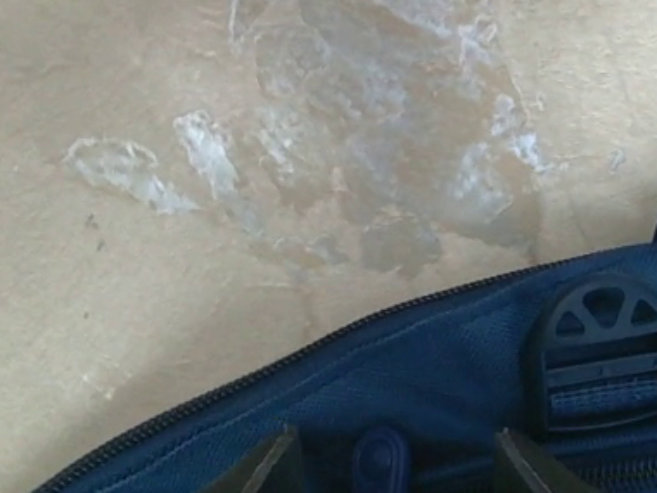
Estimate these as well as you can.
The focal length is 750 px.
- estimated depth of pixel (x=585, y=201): 7 in
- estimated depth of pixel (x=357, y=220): 7 in
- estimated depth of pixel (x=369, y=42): 7 in
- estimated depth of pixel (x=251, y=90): 7 in
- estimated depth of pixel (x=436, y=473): 6 in
